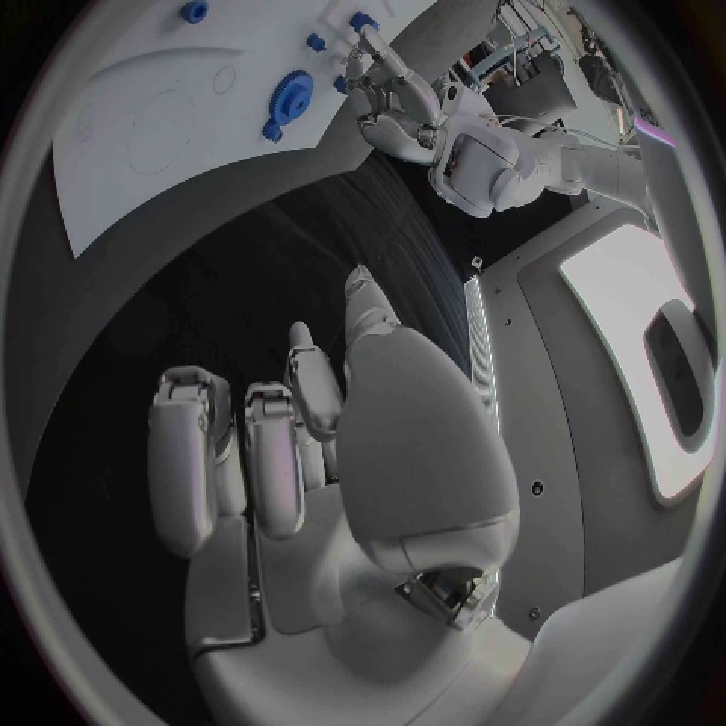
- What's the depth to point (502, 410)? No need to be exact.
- 155 centimeters
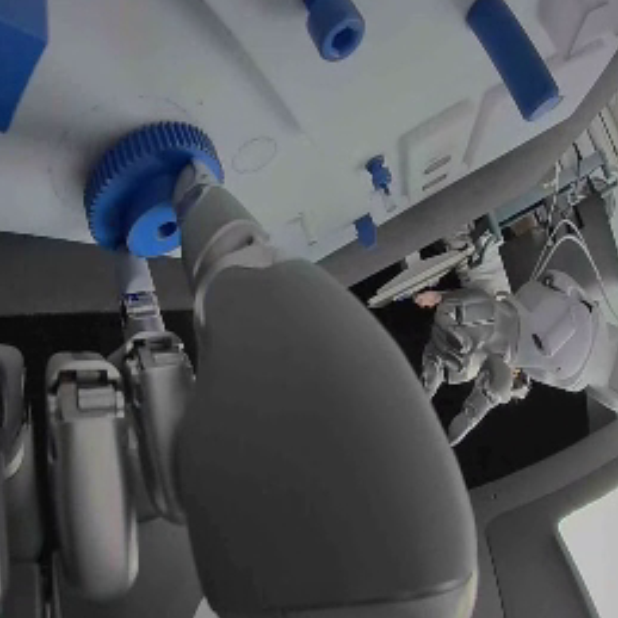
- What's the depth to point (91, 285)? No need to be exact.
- 19 centimeters
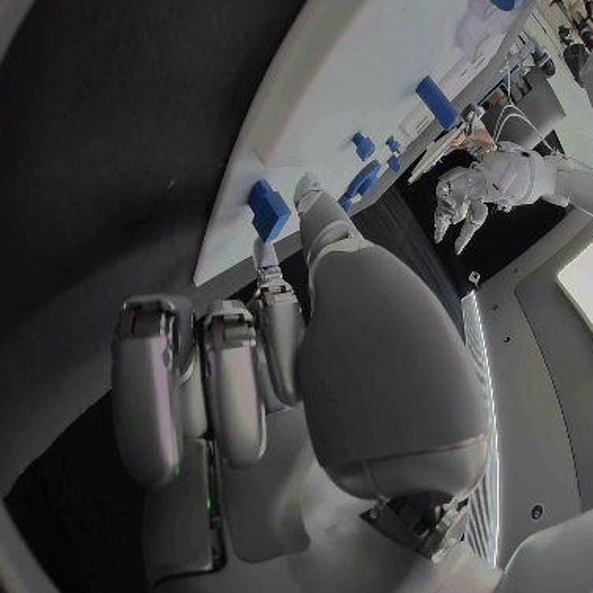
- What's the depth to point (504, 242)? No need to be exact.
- 197 centimeters
